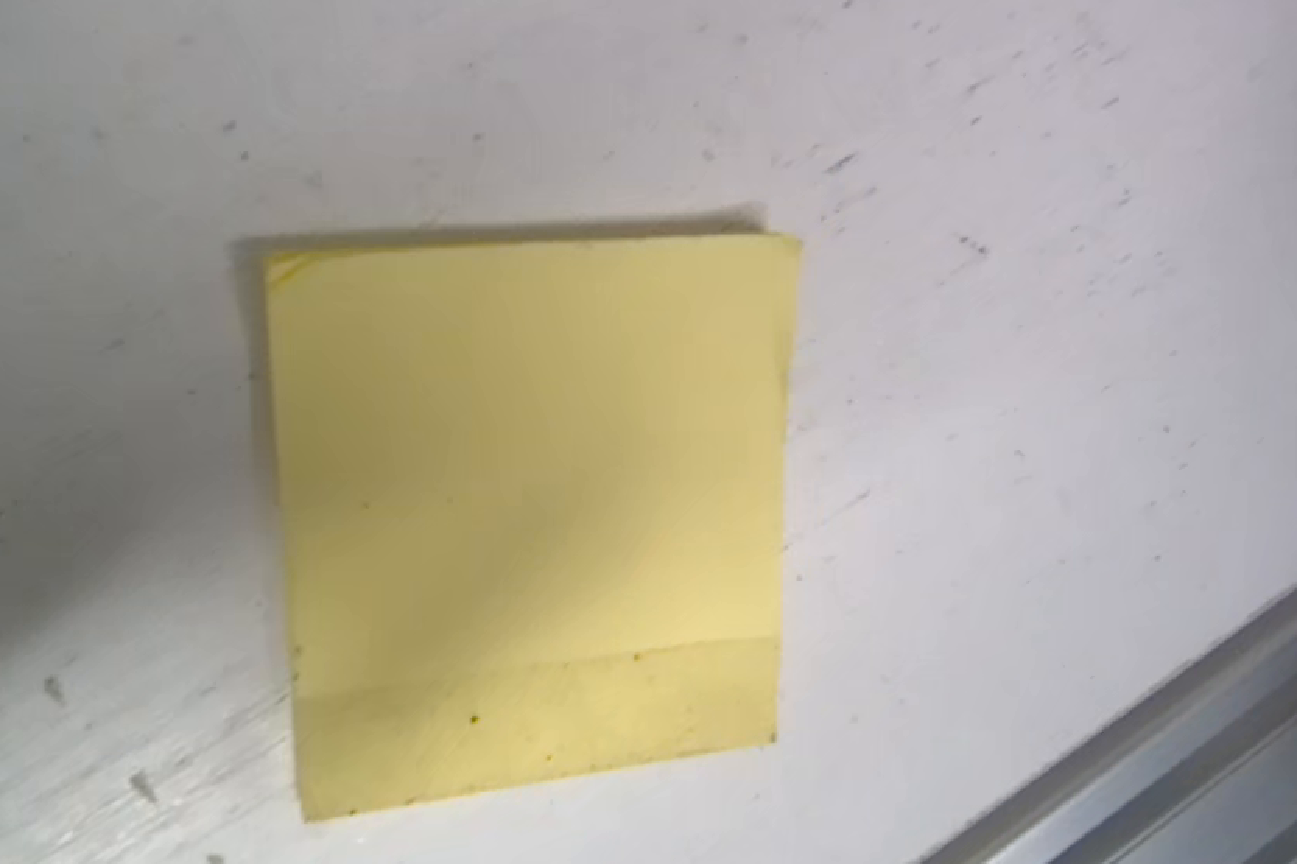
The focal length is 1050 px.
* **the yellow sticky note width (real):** 7.5 centimeters
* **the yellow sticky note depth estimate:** 15.1 centimeters
